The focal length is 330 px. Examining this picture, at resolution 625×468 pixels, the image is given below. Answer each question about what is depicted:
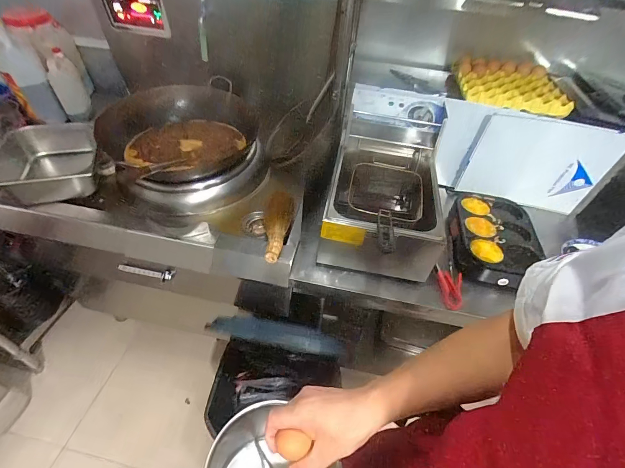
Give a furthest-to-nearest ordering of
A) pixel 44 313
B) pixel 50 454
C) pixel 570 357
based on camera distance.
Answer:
pixel 44 313
pixel 50 454
pixel 570 357

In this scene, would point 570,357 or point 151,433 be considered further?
point 151,433

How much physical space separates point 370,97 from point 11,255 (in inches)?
53.94

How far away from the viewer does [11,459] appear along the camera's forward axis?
119.1cm

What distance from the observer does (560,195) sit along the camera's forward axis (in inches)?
41.85

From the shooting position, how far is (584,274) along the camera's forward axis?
253mm

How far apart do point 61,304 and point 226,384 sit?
0.811m

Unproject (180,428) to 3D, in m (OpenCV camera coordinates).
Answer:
(-0.530, 0.783, 1.306)

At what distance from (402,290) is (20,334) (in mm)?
1525

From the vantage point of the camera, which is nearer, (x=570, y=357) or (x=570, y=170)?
(x=570, y=357)

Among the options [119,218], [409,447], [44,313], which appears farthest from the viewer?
[44,313]

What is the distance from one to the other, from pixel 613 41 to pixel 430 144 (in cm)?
63.7

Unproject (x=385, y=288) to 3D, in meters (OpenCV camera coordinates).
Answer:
(0.190, 0.140, 0.842)

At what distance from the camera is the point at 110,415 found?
4.267 ft

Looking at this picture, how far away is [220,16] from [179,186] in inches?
23.27

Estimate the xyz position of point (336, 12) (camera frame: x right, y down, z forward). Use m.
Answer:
(0.069, -0.631, 0.928)

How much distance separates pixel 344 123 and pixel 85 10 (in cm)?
101.3

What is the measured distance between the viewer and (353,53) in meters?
1.278

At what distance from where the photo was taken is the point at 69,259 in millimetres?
1269

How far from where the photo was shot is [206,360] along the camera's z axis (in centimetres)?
142.7

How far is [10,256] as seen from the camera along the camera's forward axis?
46.41 inches

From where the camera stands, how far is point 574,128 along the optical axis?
91.6 cm

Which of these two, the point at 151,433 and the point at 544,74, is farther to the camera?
the point at 151,433
